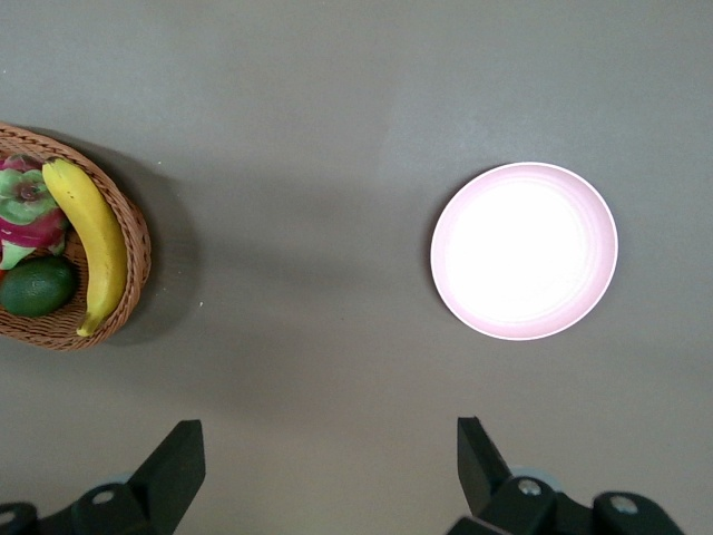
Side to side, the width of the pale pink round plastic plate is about 7.8 in.
